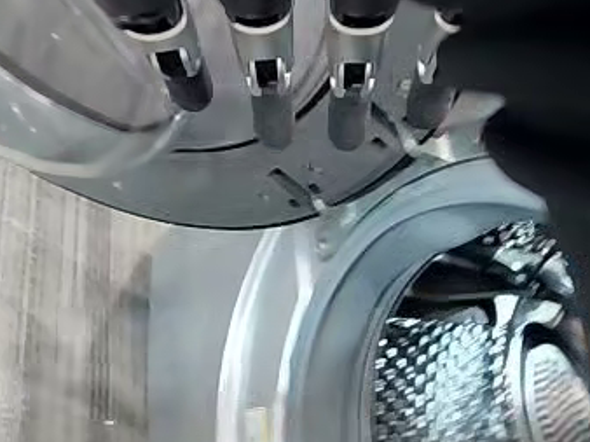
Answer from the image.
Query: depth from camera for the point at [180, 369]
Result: 52.2 cm
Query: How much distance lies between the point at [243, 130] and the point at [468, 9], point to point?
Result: 27.2 cm
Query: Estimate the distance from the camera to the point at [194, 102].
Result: 16.8 cm
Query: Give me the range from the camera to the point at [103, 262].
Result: 62.2 cm
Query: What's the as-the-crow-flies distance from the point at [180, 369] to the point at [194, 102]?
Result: 40.3 cm
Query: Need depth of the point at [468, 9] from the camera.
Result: 6.4 cm
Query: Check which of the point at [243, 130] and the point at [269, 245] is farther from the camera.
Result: the point at [269, 245]
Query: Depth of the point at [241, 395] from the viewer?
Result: 44.2 cm
